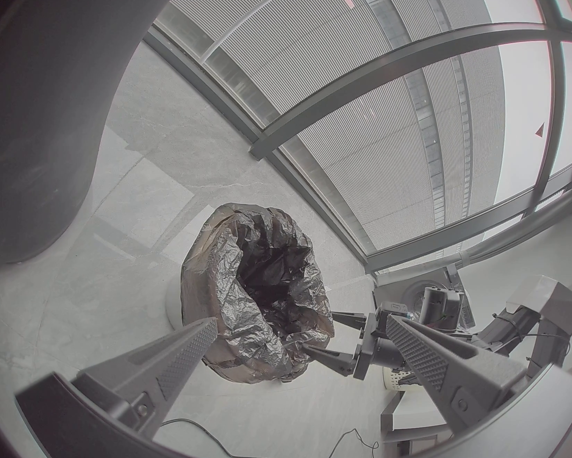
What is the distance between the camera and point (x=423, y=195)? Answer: 39.3 in
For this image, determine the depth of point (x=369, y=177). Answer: 37.9 in
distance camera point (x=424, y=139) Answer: 28.0 in
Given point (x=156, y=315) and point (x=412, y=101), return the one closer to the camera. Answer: point (x=156, y=315)
